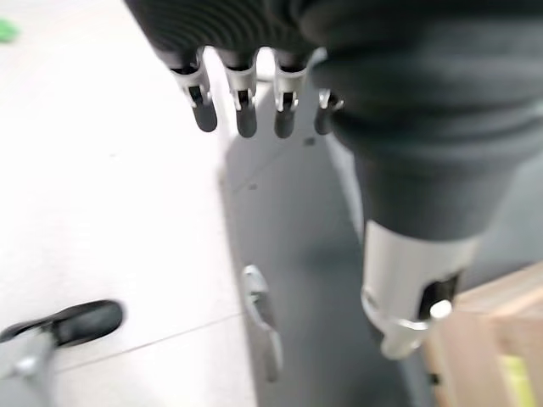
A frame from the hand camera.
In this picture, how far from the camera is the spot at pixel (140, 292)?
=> Roughly 566 mm.
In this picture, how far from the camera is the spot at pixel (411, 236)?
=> Roughly 65 mm.
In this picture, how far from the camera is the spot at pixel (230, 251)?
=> Roughly 677 mm.
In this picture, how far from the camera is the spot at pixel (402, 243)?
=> Roughly 67 mm.
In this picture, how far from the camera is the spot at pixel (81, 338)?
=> Roughly 478 mm.
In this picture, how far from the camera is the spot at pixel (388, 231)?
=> Roughly 68 mm.
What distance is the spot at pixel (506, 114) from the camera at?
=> The camera is 47 mm from the spot at pixel (506, 114).
